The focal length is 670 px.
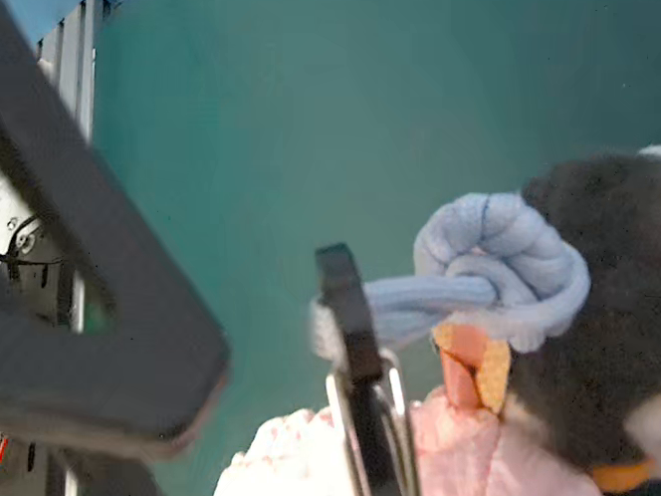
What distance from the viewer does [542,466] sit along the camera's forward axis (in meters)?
0.13

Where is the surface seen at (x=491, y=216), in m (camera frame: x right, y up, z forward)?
(0.029, 0.005, 0.115)

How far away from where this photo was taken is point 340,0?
0.38 metres

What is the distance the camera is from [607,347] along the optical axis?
12.2 cm

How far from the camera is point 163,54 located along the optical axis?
48.0 cm

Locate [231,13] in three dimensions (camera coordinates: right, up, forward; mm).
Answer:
(-64, 147, 445)

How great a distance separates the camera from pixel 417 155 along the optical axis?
30.5 centimetres

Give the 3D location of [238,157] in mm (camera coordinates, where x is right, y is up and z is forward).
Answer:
(-51, 50, 387)

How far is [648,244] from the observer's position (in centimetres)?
12.2

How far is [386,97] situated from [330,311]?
10.39 inches

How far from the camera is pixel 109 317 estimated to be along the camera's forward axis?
72 mm

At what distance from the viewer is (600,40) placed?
26.5cm

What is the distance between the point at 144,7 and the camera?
52.7cm
